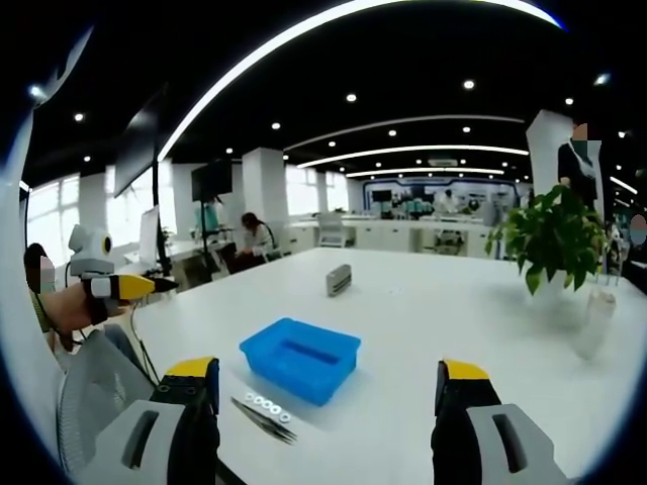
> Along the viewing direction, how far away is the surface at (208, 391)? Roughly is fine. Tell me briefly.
Maybe 0.10 metres.
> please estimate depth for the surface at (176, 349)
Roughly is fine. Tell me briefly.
It's roughly 0.36 metres from the lens.
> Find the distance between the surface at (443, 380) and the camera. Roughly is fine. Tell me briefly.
0.11 metres.
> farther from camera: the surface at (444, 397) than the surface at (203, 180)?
no
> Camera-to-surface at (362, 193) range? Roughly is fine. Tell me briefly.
Depth: 5.64 metres.
